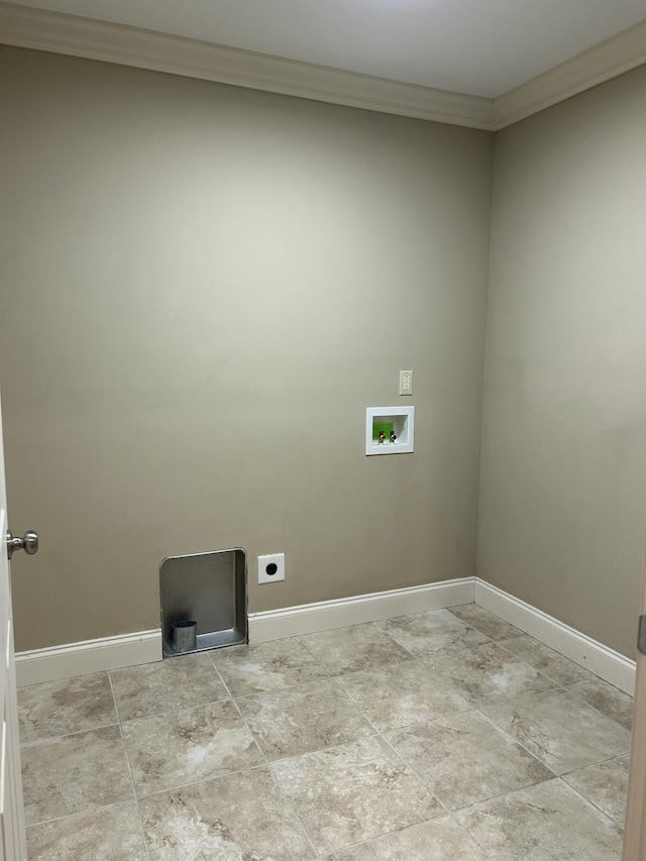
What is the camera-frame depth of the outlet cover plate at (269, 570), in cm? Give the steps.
Opposite edges: (271, 554), (271, 583)
Real size across the line of sight ≈ 12.5 cm
Size in pixels = 583 - 554 = 29 px
Focal length ≈ 650 px
Depth = focal length · real size / size in pixels = 650 · 12.5 / 29 = 280.2 cm
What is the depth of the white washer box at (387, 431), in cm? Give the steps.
Opposite edges: (389, 406), (389, 454)
Real size across the line of sight ≈ 22.3 cm
Size in pixels = 454 - 406 = 48 px
Depth = focal length · real size / size in pixels = 650 · 22.3 / 48 = 302.0 cm
